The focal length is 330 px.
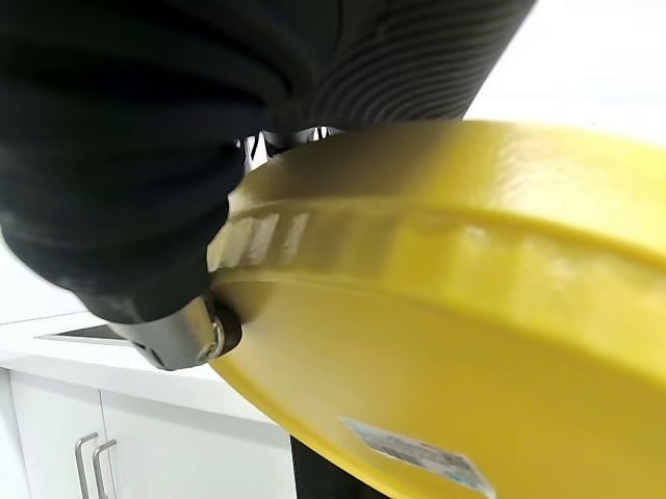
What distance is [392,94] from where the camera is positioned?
0.240ft

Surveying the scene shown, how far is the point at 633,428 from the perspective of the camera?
0.07m

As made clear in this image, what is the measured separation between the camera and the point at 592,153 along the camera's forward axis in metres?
0.06

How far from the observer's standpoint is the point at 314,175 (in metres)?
0.08

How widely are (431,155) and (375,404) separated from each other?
0.313 feet

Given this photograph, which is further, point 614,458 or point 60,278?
point 614,458

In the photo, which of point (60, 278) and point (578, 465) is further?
point (578, 465)

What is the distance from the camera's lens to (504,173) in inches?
2.29

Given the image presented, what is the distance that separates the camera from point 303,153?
83mm

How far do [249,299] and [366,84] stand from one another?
66 millimetres

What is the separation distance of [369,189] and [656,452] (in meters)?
0.09

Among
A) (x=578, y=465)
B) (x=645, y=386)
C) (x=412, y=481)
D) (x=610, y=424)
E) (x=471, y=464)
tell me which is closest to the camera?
(x=645, y=386)

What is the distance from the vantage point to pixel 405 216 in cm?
6.1

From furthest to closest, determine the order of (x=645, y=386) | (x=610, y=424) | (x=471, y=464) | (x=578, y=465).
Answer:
(x=471, y=464)
(x=578, y=465)
(x=610, y=424)
(x=645, y=386)

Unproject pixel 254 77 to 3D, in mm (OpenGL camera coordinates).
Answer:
(-11, 32, -56)

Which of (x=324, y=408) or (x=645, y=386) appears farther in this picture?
(x=324, y=408)

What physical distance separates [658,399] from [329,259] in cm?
6.7

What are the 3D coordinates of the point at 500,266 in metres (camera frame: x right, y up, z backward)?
(0.029, 0.000, -0.053)

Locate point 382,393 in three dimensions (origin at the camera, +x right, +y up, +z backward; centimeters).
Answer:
(2.2, -4.5, -11.5)

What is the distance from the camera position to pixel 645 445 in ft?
0.25

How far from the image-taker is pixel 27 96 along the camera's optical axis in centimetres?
4.1
